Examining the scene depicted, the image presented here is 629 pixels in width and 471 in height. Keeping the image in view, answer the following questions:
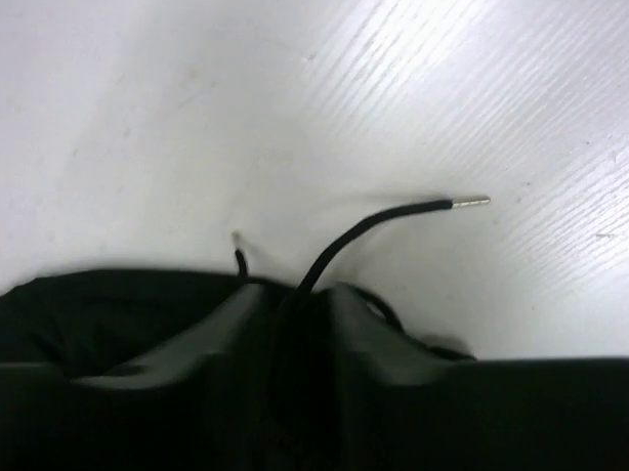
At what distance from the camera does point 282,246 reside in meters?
0.231

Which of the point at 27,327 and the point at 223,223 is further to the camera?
the point at 27,327

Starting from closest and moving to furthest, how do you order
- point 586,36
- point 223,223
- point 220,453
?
point 220,453
point 586,36
point 223,223

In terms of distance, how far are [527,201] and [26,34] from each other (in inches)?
11.56

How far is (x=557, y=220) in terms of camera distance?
18.2 cm

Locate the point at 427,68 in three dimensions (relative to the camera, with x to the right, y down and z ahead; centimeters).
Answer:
(5.0, -7.4, 17.8)

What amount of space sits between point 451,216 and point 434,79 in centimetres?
6.4

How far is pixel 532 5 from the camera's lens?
0.160 metres

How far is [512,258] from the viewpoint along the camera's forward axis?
19.3 cm

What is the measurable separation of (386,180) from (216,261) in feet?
0.380

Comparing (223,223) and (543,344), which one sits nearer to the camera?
(543,344)

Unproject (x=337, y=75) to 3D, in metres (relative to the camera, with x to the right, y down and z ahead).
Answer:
(0.011, -0.076, 0.191)

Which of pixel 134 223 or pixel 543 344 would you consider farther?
pixel 134 223

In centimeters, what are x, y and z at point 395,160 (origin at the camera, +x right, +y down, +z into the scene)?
(3.9, -3.6, 19.6)

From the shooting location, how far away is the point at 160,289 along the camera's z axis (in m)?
0.254

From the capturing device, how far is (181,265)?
10.18 inches

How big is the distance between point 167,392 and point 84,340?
0.849 ft

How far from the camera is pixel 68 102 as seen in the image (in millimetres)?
246

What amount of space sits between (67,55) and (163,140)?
0.077m

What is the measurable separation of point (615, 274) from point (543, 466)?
19.4 centimetres

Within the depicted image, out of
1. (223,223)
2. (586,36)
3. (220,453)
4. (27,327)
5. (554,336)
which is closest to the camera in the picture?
(220,453)

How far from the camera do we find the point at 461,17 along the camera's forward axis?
0.168 metres

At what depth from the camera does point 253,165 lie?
22.0 cm
